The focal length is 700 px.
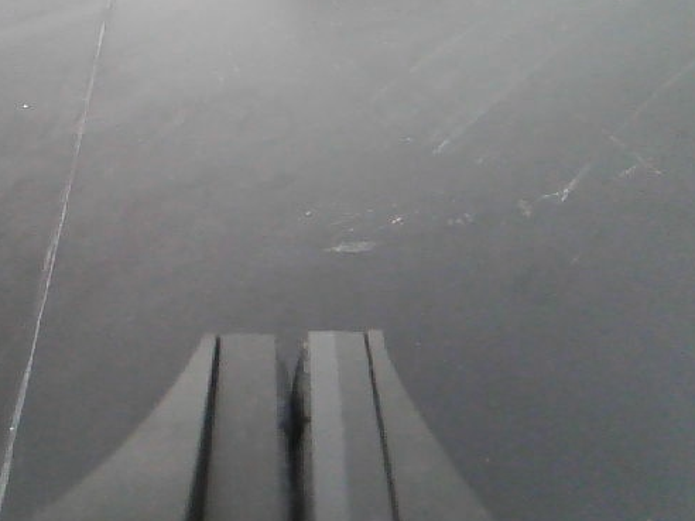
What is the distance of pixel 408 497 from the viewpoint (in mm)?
80

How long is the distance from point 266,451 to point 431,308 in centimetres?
19.2

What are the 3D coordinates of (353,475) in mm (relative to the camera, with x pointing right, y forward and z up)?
(1, 85, -25)

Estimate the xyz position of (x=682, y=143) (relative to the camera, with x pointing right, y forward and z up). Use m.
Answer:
(0.146, 0.317, 0.052)

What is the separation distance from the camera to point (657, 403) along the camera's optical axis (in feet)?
0.759

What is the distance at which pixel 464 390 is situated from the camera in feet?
0.812

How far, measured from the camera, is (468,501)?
3.12 inches

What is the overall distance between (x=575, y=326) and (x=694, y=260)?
0.175 feet

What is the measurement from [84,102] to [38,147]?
5.2 centimetres

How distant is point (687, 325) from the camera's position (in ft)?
0.820

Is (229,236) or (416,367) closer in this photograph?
(416,367)

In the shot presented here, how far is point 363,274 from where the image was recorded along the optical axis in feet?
0.974

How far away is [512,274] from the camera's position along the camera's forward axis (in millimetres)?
281

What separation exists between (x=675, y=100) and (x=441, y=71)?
0.406ft

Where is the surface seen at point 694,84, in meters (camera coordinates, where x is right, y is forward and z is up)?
(0.166, 0.347, 0.086)

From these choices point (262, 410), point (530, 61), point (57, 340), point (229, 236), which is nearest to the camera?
point (262, 410)

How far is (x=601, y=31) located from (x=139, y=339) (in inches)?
11.89

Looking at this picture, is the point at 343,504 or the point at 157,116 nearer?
the point at 343,504

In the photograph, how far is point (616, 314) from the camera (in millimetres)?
258

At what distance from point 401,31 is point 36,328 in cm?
28.8

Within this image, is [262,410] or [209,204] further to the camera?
[209,204]

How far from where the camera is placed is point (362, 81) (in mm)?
413

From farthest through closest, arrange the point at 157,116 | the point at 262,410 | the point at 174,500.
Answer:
1. the point at 157,116
2. the point at 262,410
3. the point at 174,500
